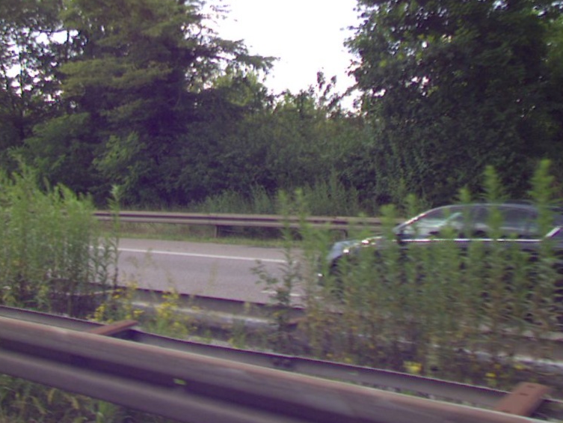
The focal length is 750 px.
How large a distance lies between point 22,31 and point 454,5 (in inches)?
760

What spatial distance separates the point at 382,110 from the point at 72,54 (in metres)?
16.2

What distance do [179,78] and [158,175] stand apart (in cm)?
345

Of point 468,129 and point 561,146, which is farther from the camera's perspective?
point 561,146

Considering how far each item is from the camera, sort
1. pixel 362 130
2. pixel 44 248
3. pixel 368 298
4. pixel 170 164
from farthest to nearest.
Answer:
pixel 170 164, pixel 362 130, pixel 368 298, pixel 44 248

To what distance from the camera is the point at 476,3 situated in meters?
19.6

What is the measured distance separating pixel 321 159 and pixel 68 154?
1074cm

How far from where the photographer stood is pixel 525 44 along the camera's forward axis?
20.2 metres

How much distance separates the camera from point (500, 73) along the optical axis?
65.4 feet

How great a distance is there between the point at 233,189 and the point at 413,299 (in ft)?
44.8

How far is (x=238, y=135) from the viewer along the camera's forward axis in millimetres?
26576

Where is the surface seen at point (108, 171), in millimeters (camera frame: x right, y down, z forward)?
(-6292, -1389, 26426)

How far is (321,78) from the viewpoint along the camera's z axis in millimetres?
28594

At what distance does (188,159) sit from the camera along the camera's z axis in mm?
25604

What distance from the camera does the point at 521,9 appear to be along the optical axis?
2076cm

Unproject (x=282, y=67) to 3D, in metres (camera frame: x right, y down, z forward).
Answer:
(0.02, -5.33, 28.38)

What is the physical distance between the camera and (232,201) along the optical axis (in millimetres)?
24179

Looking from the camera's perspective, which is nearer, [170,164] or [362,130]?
[362,130]

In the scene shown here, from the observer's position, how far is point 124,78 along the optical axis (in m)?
24.6

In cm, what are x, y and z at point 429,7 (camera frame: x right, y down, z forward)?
(377, -513, 1984)

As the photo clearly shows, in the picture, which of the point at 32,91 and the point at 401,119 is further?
the point at 32,91

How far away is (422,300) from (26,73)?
23.5 metres

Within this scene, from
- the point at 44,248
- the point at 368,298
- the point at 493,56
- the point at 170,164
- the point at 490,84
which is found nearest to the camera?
the point at 44,248
